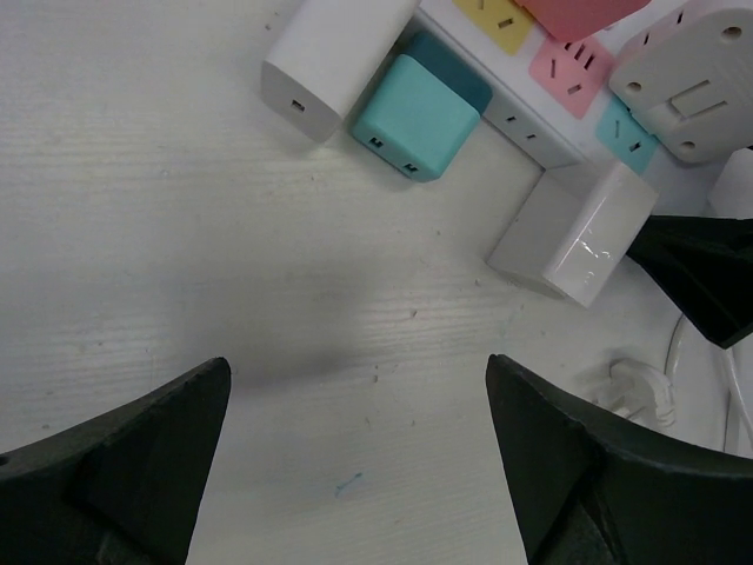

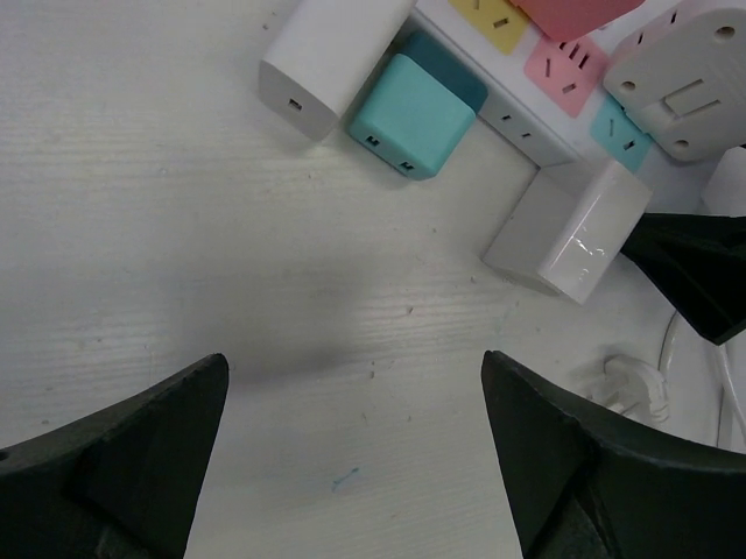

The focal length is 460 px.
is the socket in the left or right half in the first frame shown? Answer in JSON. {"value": "right"}
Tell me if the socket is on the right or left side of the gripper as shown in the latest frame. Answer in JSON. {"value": "right"}
